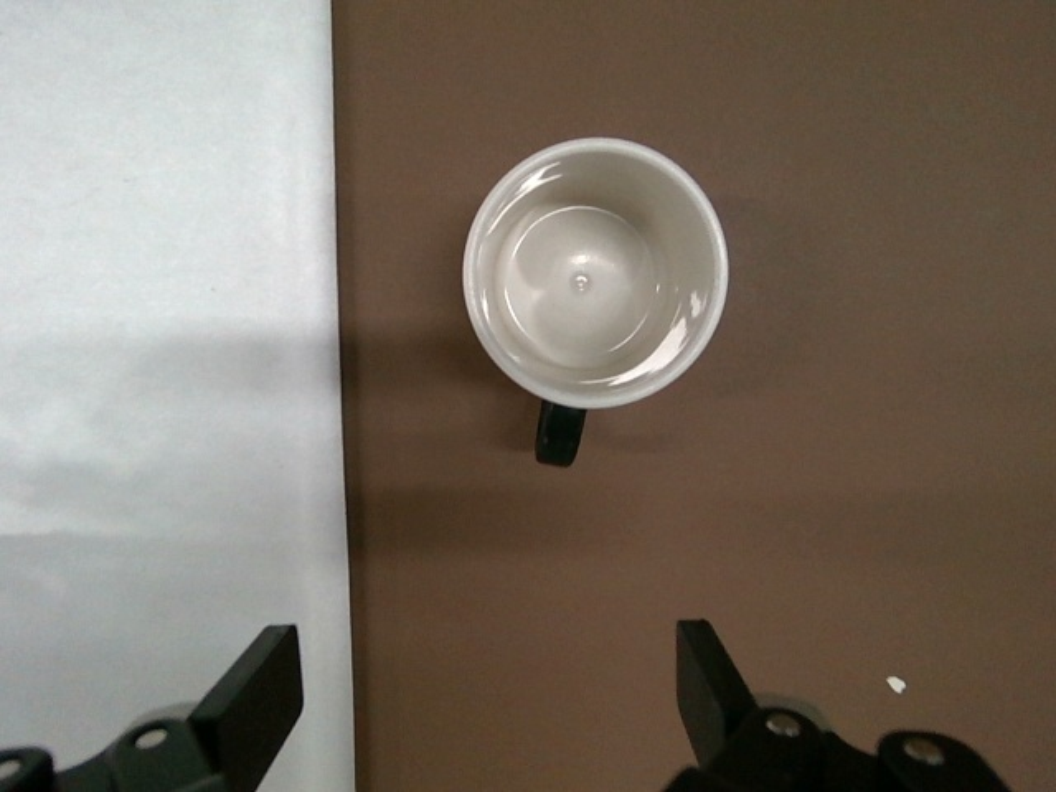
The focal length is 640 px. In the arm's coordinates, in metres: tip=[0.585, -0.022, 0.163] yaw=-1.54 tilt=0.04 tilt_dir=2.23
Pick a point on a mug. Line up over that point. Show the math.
Mug: pixel (594, 274)
Going straight down, the gripper lands at: (517, 469)
Gap right in the image ≈ 0.038 m
Gap up in the image ≈ 0.098 m
Image right, in the arm's axes = (cos(yaw), sin(yaw)) = (cos(-1.54), sin(-1.54)) = (0.031, -1.000)
Image up, in the arm's axes = (-sin(yaw), cos(yaw)) = (1.000, 0.031)
Move = gap right × image right + gap up × image up = 0.038 × (0.031, -1.000) + 0.098 × (1.000, 0.031) = (0.099, -0.035) m
New position = tip + move = (0.585, -0.022) + (0.099, -0.035) = (0.684, -0.057) m
Distance to move = √(0.099² + (-0.035)²) = 0.105 m
Lined up before moving (within 0.02 m)? 0.105 ≥ 0.02, so no
